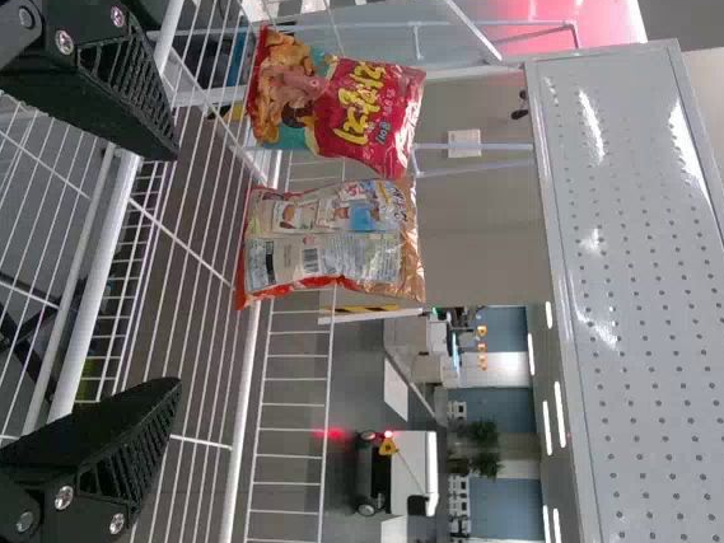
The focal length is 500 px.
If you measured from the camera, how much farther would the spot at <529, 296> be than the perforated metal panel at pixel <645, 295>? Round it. Around 1.7 meters.
